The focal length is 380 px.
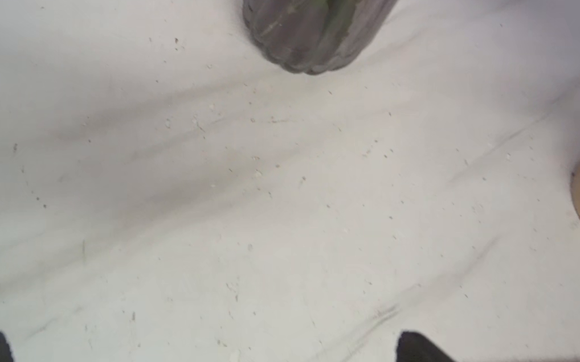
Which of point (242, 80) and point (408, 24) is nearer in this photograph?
point (242, 80)

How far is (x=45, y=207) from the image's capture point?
0.209 meters

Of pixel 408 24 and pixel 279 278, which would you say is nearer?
pixel 279 278

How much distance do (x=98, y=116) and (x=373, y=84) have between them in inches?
8.35

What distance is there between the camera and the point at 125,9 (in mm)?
253

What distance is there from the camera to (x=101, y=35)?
0.797ft

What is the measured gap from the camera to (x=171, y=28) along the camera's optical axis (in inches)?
10.41

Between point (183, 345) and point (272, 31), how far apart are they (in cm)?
19.4

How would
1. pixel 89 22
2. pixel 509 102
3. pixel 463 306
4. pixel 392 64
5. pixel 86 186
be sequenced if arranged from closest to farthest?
pixel 86 186 < pixel 89 22 < pixel 463 306 < pixel 392 64 < pixel 509 102

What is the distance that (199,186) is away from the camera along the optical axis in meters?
0.248

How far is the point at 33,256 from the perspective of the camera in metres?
0.202

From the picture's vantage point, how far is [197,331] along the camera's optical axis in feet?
0.754

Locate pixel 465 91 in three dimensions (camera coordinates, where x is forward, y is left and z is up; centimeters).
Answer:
(35.3, -14.1, 7.2)

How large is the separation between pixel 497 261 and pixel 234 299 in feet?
0.648

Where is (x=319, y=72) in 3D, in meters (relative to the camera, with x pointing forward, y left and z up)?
(0.288, -0.020, 0.077)

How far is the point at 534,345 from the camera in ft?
1.037

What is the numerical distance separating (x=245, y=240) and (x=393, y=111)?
0.155 metres

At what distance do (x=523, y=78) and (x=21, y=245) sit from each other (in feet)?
1.364

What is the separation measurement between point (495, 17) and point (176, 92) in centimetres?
30.9

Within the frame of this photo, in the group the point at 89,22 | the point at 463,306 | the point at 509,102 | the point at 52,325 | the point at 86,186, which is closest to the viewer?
the point at 52,325

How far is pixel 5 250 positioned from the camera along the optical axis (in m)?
0.197

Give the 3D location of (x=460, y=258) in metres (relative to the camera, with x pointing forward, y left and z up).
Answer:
(0.310, -0.115, -0.049)

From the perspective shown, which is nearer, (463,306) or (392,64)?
(463,306)
